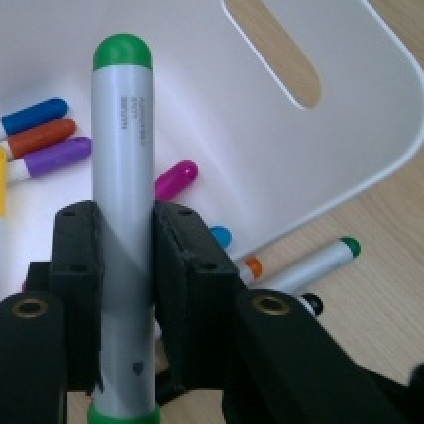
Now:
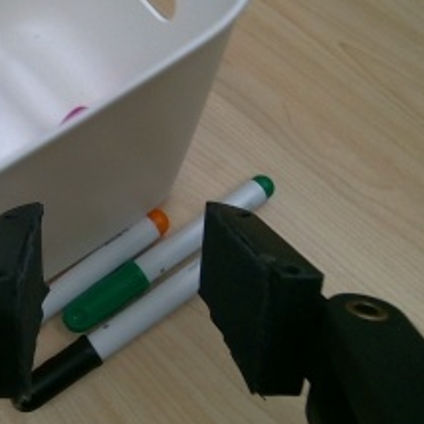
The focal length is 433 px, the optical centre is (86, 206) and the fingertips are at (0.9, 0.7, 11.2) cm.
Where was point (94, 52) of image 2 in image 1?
[212, 112]
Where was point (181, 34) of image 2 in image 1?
[318, 124]
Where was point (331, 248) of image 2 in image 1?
[406, 310]
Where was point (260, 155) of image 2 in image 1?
[347, 217]
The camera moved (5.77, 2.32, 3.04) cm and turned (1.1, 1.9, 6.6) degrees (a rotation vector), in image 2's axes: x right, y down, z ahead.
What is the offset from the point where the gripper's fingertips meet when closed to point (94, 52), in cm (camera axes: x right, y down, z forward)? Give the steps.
Same point in image 1: (212, 112)
Lens distortion: small
With the camera's turn undone = (212, 112) rotated by (-1.1, -1.9, -6.6) degrees = (185, 109)
Disparity in x = 185 - 94 = 91 px
Pixels from centre = 185 - 86 = 99 px
Depth = (focal length × move right - pixels from centre × move ahead) / disparity = (433 × 5.77 - 99 × 3.04) / 91 = (2498.41 - 300.96) / 91 = 2197.45 / 91 = 24.1 cm
Right of the camera = (x - centre x) × depth / focal length = (94 - 86) × 24.1 / 433 = 0.4 cm
Down from the camera = (y - centre y) × depth / focal length = (52 - 206) × 24.1 / 433 = -8.6 cm
Offset = (right, down, depth) - fingertips = (0.4, -8.6, 24.1) - (0.9, 0.7, 11.2) = (-0.5, -9.3, 12.9) cm
Is that point where the fingertips would close? no
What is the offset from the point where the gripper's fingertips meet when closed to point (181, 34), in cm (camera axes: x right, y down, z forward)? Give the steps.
Same point in image 1: (318, 124)
Lens distortion: small
With the camera's turn undone = (318, 124) rotated by (-1.1, -1.9, -6.6) degrees = (289, 109)
Disparity in x = 289 - 181 = 108 px
Pixels from centre = 289 - 86 = 203 px
Depth = (focal length × move right - pixels from centre × move ahead) / disparity = (433 × 5.77 - 203 × 3.04) / 108 = (2498.41 - 617.12) / 108 = 1881.29 / 108 = 17.4 cm
Right of the camera = (x - centre x) × depth / focal length = (181 - 86) × 17.4 / 433 = 3.8 cm
Down from the camera = (y - centre y) × depth / focal length = (34 - 206) × 17.4 / 433 = -6.9 cm
Offset = (right, down, depth) - fingertips = (3.8, -6.9, 17.4) - (0.9, 0.7, 11.2) = (2.9, -7.6, 6.2) cm
Is that point where the fingertips would close? no
